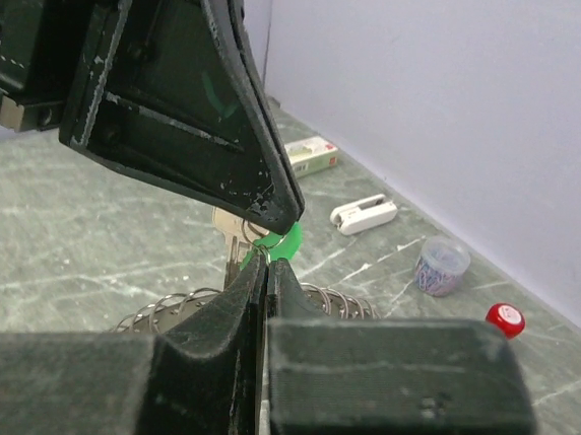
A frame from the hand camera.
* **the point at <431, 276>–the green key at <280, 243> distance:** 39.5 centimetres
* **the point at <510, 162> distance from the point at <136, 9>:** 54.7 centimetres
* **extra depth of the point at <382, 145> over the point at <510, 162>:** 16.7 centimetres
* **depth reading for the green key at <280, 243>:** 16.3 centimetres
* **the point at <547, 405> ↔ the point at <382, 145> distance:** 44.9 centimetres
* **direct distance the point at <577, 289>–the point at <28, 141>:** 84.8 centimetres
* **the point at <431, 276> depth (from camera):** 50.7 centimetres
